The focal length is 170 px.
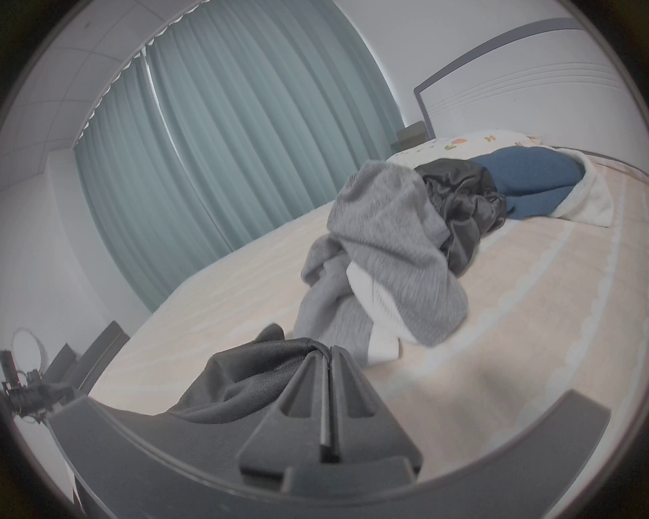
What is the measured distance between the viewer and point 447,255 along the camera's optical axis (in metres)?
0.149

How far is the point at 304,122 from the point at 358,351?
4.582ft

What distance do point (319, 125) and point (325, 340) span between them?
1368mm

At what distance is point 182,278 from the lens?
1.486 metres

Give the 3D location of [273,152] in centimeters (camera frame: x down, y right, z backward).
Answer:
(-77.3, -36.5, -111.6)

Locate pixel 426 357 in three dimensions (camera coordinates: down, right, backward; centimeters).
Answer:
(7.4, 7.8, -11.0)

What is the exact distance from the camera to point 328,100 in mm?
987

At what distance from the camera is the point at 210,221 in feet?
4.215

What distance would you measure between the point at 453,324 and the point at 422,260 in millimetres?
52

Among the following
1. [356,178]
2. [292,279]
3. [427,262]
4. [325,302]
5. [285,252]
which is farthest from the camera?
[285,252]

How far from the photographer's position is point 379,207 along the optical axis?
0.155 m

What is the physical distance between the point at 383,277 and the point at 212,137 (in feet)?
5.135

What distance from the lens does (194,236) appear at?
132.2cm

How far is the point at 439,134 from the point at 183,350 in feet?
4.634

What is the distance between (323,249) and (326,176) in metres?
1.146

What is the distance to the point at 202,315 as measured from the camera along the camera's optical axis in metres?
0.372

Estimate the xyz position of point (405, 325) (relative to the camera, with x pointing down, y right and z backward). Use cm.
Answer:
(5.1, 6.3, -12.2)

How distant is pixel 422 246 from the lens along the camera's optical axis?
12.2 centimetres

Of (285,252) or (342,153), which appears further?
(342,153)

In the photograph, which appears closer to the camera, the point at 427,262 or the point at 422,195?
the point at 427,262

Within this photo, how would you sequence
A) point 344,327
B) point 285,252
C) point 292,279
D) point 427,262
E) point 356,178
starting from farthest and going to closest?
point 285,252 > point 292,279 > point 356,178 > point 344,327 > point 427,262

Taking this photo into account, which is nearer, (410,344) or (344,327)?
(410,344)

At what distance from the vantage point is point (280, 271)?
38.1 centimetres
